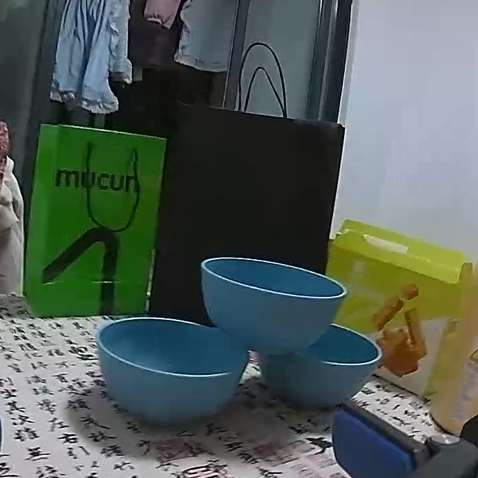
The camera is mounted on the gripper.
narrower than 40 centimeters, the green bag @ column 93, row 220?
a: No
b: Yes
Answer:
b
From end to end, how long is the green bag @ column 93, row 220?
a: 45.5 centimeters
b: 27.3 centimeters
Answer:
b
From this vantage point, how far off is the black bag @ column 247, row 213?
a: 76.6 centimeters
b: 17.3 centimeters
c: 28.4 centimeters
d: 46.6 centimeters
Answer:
a
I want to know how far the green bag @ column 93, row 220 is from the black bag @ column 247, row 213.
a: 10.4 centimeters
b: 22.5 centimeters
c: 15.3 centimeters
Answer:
b
